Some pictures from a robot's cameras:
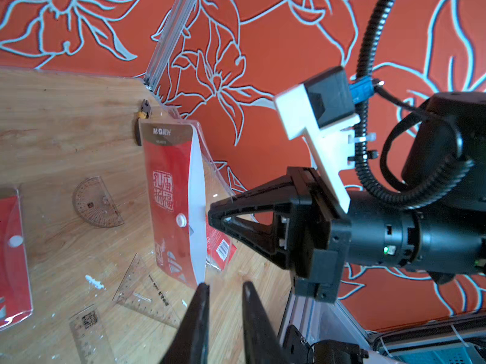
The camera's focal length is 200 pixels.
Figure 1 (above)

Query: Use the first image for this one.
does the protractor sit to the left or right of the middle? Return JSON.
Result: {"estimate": "left"}
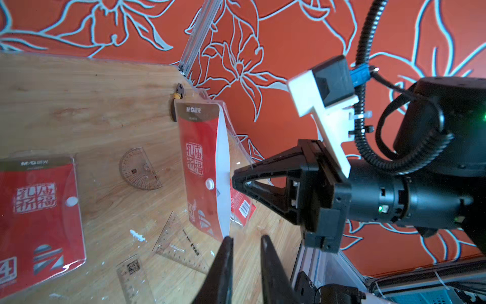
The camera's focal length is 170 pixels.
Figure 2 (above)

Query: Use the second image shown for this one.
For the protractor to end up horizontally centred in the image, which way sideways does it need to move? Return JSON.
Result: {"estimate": "right"}
